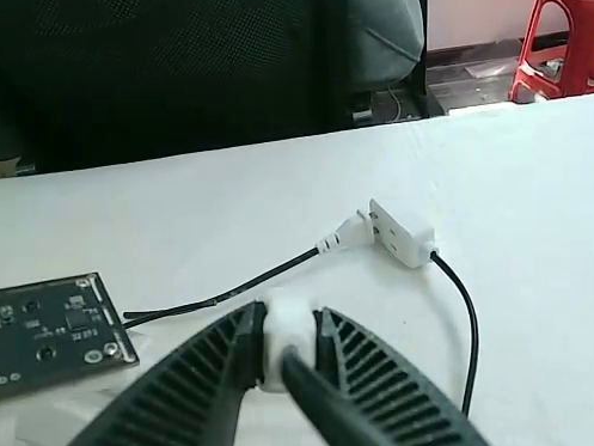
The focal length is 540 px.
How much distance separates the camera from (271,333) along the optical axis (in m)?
0.12

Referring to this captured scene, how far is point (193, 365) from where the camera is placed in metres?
0.10

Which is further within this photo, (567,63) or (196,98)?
(567,63)

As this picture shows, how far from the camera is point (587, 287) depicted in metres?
0.30

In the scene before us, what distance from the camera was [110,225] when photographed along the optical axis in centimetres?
42.7

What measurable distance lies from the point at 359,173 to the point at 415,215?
110 mm

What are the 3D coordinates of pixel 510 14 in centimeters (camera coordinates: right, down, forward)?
(75.2, -73.0, 190.0)

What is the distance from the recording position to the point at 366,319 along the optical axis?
1.014 ft

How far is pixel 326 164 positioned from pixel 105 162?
396mm

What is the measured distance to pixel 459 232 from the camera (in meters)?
0.36

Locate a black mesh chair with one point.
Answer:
(160, 60)

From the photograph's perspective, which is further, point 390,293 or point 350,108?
point 350,108

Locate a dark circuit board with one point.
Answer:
(32, 333)

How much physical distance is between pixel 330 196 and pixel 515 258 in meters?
0.14

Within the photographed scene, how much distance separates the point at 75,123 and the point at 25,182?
20.2cm

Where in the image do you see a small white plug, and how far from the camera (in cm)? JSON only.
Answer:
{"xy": [283, 330], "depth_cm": 12.1}

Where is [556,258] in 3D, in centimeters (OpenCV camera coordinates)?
(15.9, 2.2, 32.6)

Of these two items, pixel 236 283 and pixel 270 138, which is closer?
pixel 236 283

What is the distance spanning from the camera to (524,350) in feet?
0.91

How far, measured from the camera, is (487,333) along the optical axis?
0.29 m
